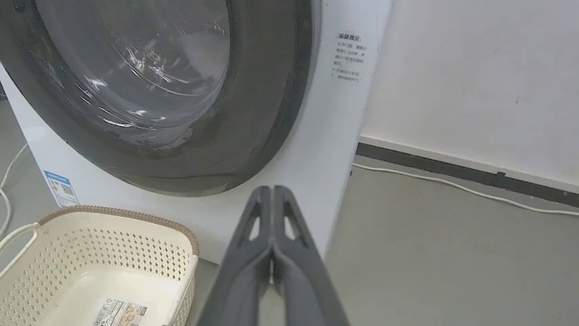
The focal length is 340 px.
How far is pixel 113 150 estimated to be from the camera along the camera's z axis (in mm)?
480

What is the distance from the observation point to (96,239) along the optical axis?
0.60 metres

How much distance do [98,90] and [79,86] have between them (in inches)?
1.05

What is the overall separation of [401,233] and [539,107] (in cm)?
44.4

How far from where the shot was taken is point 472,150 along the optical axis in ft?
3.04

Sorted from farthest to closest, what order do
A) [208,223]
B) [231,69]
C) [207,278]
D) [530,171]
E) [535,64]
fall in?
[530,171] → [535,64] → [207,278] → [208,223] → [231,69]

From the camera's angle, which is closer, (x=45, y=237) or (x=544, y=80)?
(x=45, y=237)

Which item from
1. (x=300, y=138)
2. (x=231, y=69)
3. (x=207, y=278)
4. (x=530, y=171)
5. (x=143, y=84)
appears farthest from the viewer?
(x=530, y=171)

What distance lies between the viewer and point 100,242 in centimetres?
61.0

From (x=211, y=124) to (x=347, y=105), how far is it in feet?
0.52

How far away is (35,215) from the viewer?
736 millimetres

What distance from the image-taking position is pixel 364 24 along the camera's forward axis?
328 mm

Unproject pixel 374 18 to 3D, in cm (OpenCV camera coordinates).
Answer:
(7.9, -13.5, 32.2)

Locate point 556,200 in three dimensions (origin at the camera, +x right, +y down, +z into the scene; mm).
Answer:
(718, 101, 926)

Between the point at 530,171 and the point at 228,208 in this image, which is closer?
the point at 228,208

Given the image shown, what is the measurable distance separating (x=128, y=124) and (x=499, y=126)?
2.830 ft

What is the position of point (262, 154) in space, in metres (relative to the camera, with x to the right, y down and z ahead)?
(-0.031, -0.009, 0.384)

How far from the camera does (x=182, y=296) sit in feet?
1.46

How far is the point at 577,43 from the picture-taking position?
737 millimetres

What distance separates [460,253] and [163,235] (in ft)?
2.15

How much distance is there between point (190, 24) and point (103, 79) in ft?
0.61

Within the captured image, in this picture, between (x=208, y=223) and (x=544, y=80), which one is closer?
(x=208, y=223)

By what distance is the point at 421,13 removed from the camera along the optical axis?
788 millimetres
